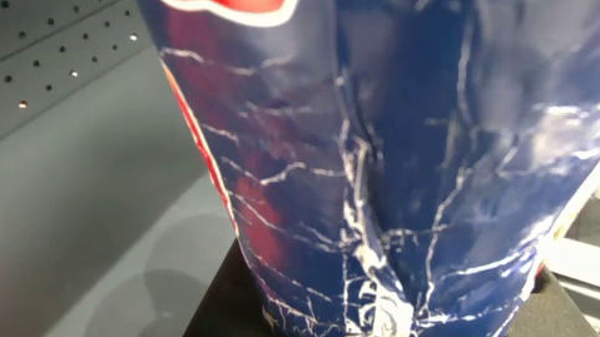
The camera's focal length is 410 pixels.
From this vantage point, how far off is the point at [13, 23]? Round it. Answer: approximately 32 centimetres
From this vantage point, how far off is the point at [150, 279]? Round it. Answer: approximately 27 centimetres
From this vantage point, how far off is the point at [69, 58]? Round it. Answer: approximately 37 centimetres
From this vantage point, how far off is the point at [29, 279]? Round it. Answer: approximately 26 centimetres
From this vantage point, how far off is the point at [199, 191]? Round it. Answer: approximately 32 centimetres
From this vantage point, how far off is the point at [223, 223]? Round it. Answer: approximately 31 centimetres
